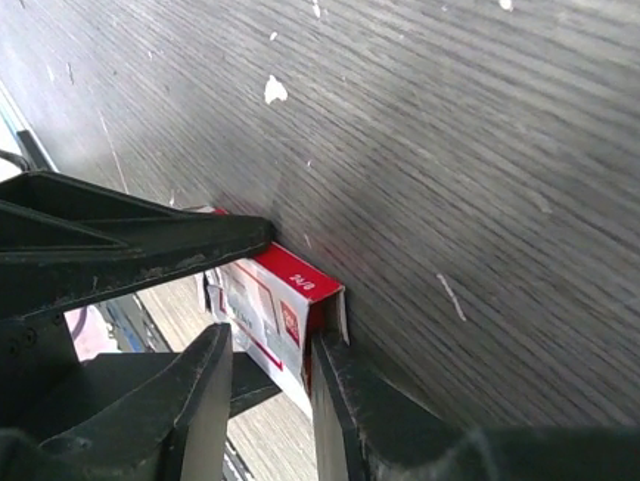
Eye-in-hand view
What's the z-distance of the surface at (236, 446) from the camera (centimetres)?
It's about 27 centimetres away.

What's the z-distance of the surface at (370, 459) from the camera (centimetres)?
It's about 6 centimetres away.

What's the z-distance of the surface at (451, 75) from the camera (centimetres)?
It's about 9 centimetres away.

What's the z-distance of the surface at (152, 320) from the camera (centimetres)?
It's about 34 centimetres away.

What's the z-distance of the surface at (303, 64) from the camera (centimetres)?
It's about 13 centimetres away.

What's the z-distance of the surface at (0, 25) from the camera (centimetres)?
It's about 47 centimetres away.

